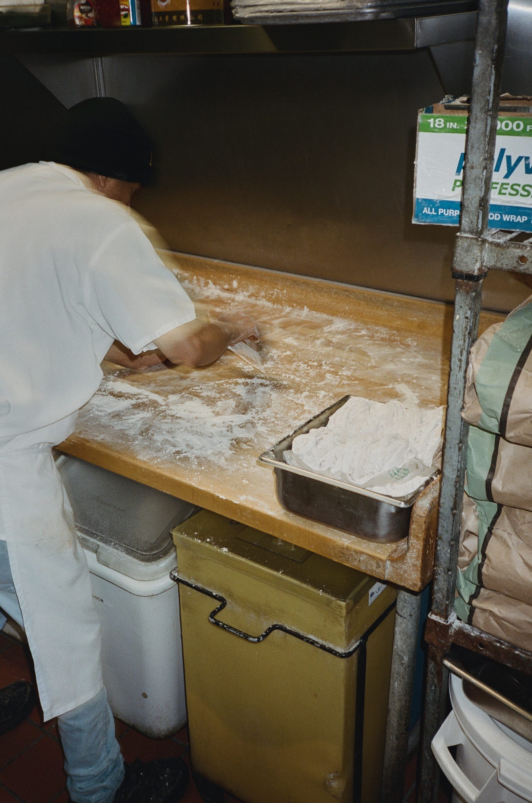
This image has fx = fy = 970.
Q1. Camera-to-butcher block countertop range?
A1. 2.13 m

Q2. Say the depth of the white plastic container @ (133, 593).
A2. 2.10 m

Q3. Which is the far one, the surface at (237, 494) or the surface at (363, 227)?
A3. the surface at (363, 227)

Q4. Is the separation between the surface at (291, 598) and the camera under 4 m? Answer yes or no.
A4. yes

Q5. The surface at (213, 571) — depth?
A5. 1.97 m

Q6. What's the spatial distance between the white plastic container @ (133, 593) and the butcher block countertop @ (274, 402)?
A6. 0.51 m

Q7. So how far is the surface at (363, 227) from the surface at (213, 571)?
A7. 1.03 m

